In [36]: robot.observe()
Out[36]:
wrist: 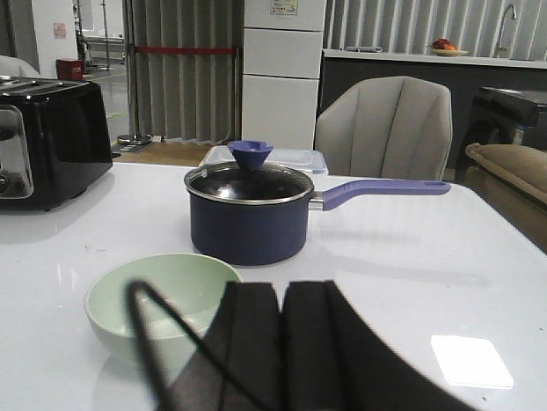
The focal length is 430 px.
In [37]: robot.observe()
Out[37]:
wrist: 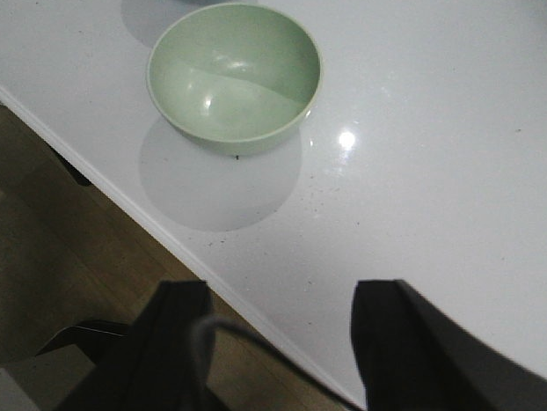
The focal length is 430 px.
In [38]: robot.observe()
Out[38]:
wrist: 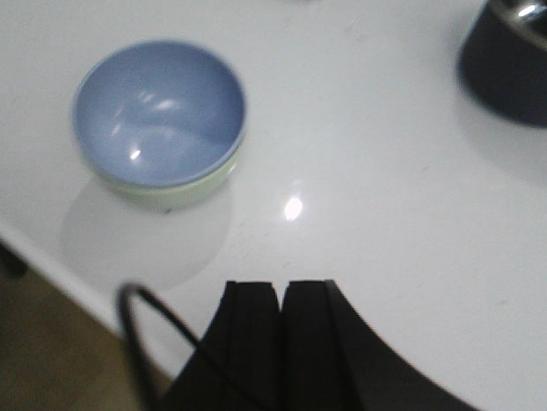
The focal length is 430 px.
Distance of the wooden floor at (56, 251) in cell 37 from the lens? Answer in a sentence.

It's about 104.5 centimeters away.

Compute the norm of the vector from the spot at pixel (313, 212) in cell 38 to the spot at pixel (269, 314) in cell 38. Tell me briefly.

Estimated: 28.8 centimeters.

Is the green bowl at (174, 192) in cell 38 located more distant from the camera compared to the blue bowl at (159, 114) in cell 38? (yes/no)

No.

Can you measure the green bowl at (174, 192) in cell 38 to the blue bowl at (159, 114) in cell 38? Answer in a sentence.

It's about 11.0 centimeters.

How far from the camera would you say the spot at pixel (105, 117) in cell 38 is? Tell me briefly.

Maybe 36.5 centimeters.

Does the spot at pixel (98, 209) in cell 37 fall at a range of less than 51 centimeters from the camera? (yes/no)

No.

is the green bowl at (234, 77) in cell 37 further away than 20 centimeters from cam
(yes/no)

Yes.

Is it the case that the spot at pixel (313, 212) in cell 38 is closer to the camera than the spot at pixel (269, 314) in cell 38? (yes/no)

No.

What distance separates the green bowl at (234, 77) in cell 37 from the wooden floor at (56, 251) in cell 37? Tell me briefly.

Best guess: 85.6 centimeters.

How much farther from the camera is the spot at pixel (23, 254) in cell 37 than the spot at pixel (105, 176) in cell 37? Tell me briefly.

68.7 centimeters.

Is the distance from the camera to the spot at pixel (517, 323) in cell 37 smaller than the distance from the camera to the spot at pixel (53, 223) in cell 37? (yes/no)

Yes.

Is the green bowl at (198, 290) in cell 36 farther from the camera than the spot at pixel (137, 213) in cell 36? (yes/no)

No.

